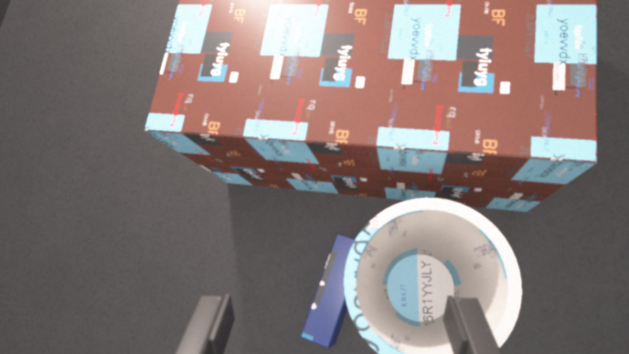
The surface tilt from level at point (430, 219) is 87°.
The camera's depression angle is 67°.
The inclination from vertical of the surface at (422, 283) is 90°.
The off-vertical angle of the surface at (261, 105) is 90°.
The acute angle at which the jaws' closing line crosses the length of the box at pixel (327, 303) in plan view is 71°.
